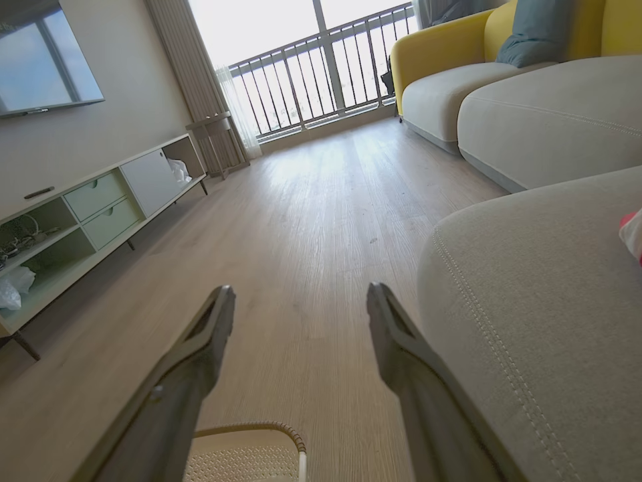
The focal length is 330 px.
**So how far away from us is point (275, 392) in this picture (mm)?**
728 millimeters

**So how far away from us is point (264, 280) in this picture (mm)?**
1166 millimeters

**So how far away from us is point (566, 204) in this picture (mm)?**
406 millimeters

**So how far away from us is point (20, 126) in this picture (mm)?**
1461 millimeters

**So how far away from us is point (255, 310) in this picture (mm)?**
1026 millimeters

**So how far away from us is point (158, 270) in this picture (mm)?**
1520 millimeters

